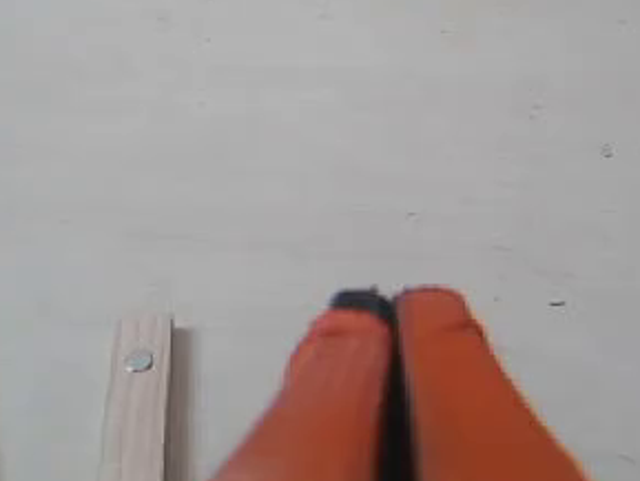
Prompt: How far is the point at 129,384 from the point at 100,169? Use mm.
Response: Roughly 105 mm in a straight line.

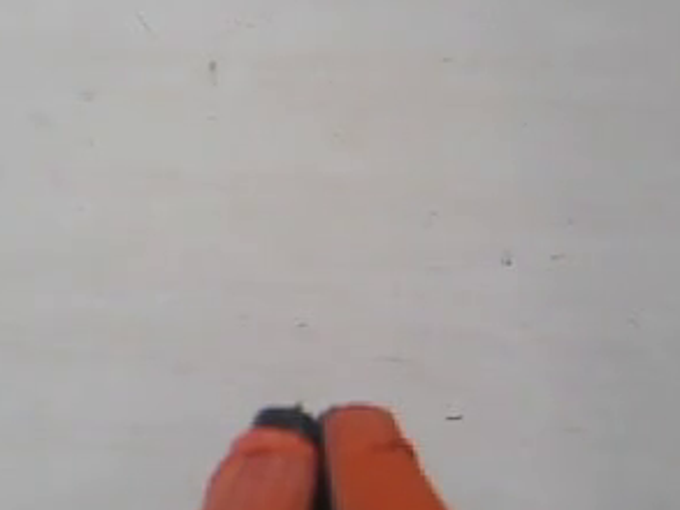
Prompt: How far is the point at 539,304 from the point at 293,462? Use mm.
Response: Roughly 303 mm in a straight line.

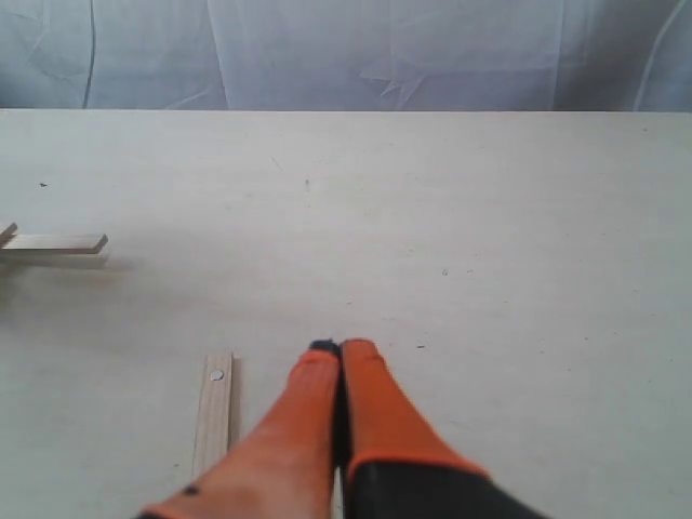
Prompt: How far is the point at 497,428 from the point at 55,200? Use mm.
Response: Roughly 444 mm in a straight line.

